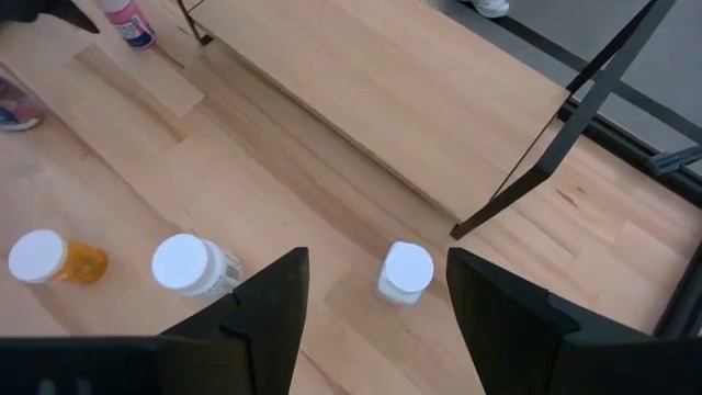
### To open up the sideways distance to the small white-capped bottle located at x=195, y=269, should the arm shift right or left as seen by the wrist camera?
right

### If I want to set a napkin beside the small white-capped bottle located at x=195, y=269 on the side away from the white cap located at x=408, y=264, which side of the small white-capped bottle located at x=195, y=269 is that in the image, right or left?
left

